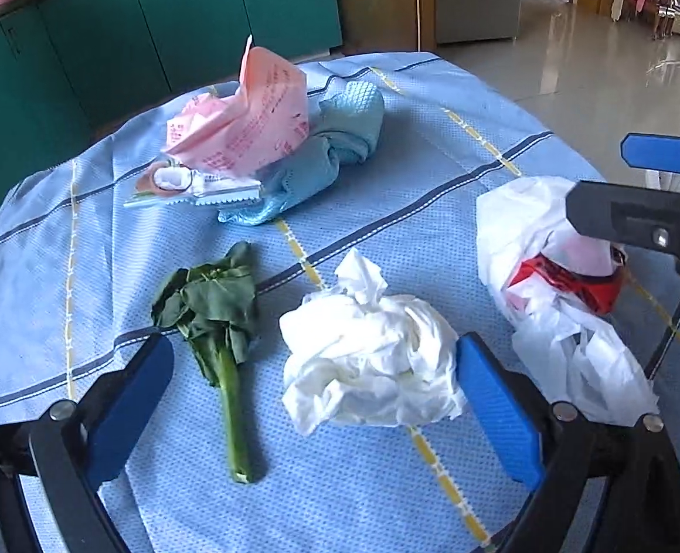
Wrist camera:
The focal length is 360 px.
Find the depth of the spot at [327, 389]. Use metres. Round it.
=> It's 0.10m away.
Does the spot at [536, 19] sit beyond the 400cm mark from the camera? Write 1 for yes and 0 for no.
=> 0
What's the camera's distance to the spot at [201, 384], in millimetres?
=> 157mm, roughly.
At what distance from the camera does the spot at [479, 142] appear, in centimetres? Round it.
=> Roughly 24cm from the viewpoint.
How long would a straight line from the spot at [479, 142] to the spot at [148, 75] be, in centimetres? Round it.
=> Just about 156cm.
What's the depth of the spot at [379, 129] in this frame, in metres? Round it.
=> It's 0.23m away.
